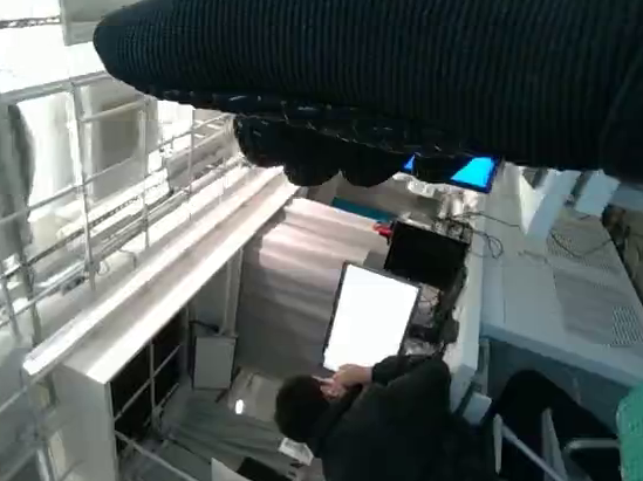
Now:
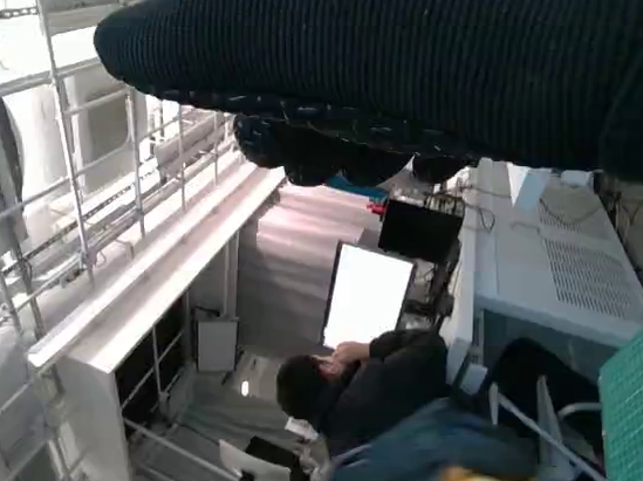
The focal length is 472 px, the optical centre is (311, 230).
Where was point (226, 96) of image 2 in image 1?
on the gripper
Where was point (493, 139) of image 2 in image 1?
on the gripper
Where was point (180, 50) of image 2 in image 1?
on the gripper
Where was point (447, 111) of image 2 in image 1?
on the gripper
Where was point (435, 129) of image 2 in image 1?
on the gripper
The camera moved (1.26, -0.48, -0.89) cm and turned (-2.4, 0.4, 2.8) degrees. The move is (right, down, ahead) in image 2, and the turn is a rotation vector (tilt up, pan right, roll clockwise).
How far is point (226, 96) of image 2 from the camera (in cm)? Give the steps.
Match in image 1: it moves with the camera, so can't triangulate
Depth ≈ 7.2 cm
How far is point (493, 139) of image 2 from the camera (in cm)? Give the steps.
Match in image 1: it moves with the camera, so can't triangulate
Depth ≈ 5.9 cm
